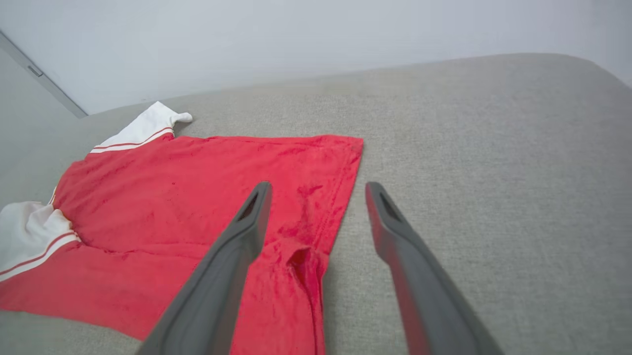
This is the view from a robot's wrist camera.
Give the depth of the surface at (372, 46) relative to the camera. (in centimetres) No need to be exact. Answer in a sentence.
Answer:
That's 52 centimetres.
10 centimetres: is the red cloth at (198, 196) farther than that from the camera?
Answer:
Yes.
Camera distance of the surface at (582, 194) in centimetres? No need to be exact. Tell me briefly.
Answer:
Around 19 centimetres.
the surface at (68, 321) vs the surface at (229, 101), which is further away
Tell me briefly.
Answer:
Probably the surface at (229, 101).
depth check: the surface at (122, 329) vs the surface at (555, 326), which is farther
Tell me briefly.
Answer:
The surface at (122, 329).
